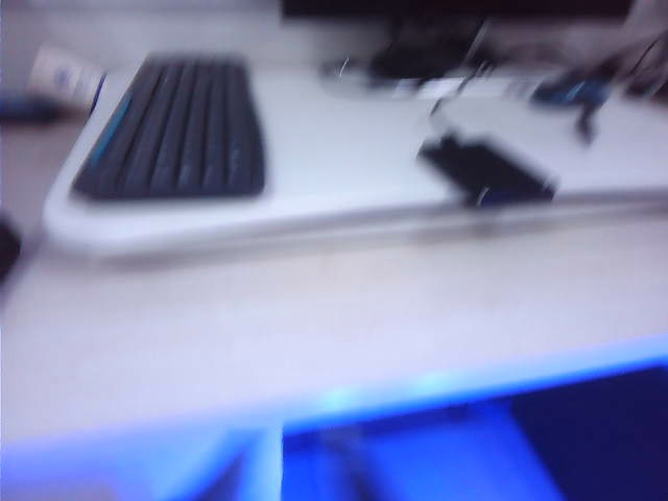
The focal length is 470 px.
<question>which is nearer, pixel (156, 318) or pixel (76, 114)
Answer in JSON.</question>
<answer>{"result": "pixel (156, 318)"}</answer>
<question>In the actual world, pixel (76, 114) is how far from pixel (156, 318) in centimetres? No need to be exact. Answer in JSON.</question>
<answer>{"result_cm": 47}</answer>
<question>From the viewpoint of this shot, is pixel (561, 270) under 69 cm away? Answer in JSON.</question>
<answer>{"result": true}</answer>
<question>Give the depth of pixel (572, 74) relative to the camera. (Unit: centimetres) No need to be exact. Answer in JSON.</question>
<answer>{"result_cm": 83}</answer>
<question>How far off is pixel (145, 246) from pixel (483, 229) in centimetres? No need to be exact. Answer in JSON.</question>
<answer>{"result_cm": 32}</answer>
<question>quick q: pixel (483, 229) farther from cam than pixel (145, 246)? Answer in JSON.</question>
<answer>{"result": true}</answer>
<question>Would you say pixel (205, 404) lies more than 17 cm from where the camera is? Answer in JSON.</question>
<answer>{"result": true}</answer>
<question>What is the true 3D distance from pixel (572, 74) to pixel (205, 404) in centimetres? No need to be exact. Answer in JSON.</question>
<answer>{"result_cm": 83}</answer>
